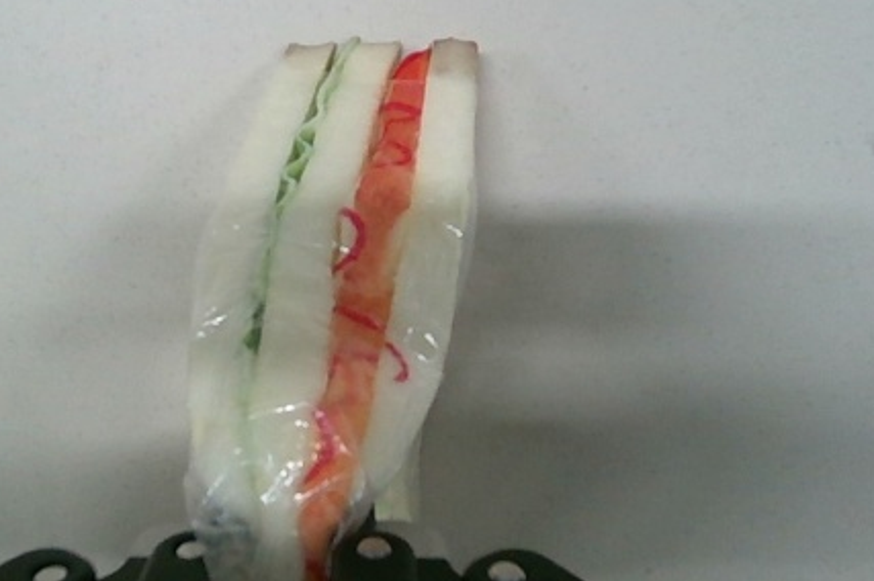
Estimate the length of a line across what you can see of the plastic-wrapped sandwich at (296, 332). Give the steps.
True size ≈ 4.5 cm
Edge pixels: (195, 313), (442, 361)
Size in the image = √((442 - 195)² + (361 - 313)²) = 252 px
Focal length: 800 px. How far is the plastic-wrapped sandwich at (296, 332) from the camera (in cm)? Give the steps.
Depth = focal length · true size / size in the image = 800 · 4.5 / 252 = 14.3 cm
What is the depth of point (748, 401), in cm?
21.4
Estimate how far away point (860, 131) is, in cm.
20.1
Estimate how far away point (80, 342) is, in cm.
21.0
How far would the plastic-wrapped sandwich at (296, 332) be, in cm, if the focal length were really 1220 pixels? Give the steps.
Depth = focal length · true size / size in the image = 1220 · 4.5 / 252 = 21.8 cm
